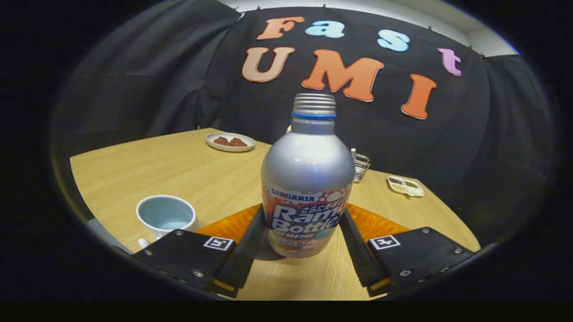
A grasp on the bottle @ (308,181) requires a jaw opening of about 6.1cm.
From the viewpoint of this photo, the orange coaster @ (378,223) is 10.2cm away.
In terms of distance to the camera, between the table @ (177,166) and the bottle @ (308,181) the larger belongs to the table.
